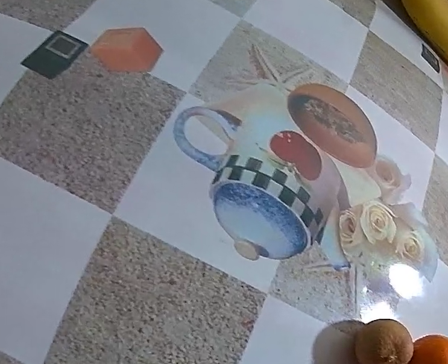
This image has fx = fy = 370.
What's the z-distance of the brown fruit @ x=385, y=344 from the camera?
Answer: 12.6 cm
Checking: how far is the brown fruit @ x=385, y=344 from the spot at x=210, y=361?
Answer: 7.0 cm
Quick one: depth of the spot at x=125, y=144?
Answer: 14.1 cm
Measure the spot at x=12, y=149 to the spot at x=371, y=180, straight line.
Answer: 16.0 cm
Camera distance of the spot at x=272, y=209?
Answer: 15.1 cm
Estimate the camera's range to the spot at x=217, y=156.
Answer: 15.1 cm
Identify the one closer to the camera: the spot at x=371, y=180 or the spot at x=12, y=149.
Answer: the spot at x=12, y=149
